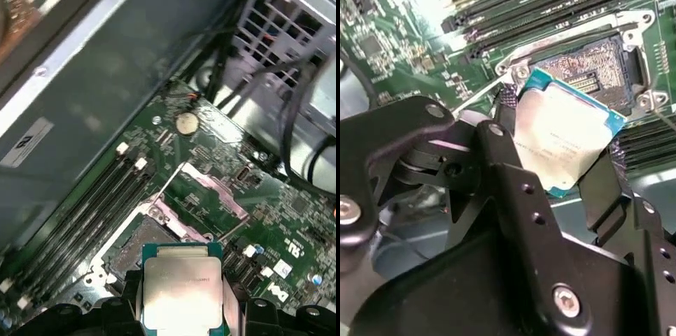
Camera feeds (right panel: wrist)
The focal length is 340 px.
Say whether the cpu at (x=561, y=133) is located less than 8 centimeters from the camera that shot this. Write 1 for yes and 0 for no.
0
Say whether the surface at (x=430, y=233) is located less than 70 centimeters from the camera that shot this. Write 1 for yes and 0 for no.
1
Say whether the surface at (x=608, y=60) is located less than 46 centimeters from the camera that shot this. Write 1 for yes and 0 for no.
1
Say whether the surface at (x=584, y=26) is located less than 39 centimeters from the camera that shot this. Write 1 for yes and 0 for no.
1
